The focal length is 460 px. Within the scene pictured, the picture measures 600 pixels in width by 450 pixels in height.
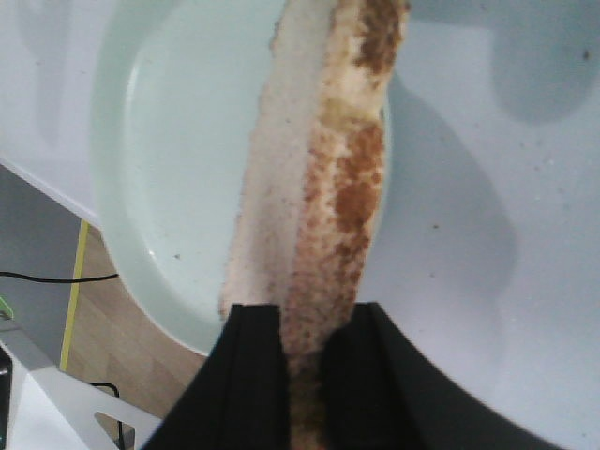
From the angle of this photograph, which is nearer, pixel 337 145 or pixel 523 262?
pixel 337 145

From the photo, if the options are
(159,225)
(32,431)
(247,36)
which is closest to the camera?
(247,36)

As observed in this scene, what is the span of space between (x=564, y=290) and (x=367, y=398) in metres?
0.10

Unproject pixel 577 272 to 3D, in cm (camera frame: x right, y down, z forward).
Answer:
(8.6, 1.8, 14.3)

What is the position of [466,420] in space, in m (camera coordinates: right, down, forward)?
(0.025, 0.031, 0.069)

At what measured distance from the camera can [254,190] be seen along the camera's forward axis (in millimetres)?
169

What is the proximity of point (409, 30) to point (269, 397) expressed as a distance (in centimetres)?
14.0

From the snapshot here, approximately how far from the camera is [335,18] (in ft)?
0.26

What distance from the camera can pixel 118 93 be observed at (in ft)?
0.85

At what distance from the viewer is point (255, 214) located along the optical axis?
162mm

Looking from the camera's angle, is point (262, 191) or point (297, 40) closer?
point (297, 40)

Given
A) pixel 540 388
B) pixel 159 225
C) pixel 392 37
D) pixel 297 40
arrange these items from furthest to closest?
pixel 159 225 → pixel 540 388 → pixel 297 40 → pixel 392 37

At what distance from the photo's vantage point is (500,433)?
0.07 m

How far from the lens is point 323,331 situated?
3.63 inches

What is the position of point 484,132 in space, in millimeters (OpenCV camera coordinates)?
(63, -27, 156)

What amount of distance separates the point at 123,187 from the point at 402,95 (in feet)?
0.57

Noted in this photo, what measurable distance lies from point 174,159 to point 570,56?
18.5cm

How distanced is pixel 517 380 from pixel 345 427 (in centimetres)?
10.5

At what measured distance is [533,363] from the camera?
152 millimetres

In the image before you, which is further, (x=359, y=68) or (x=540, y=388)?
(x=540, y=388)

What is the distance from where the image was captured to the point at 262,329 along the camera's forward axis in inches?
3.75

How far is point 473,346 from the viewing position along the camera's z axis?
6.42 inches

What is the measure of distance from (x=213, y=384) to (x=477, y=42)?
13.6 cm
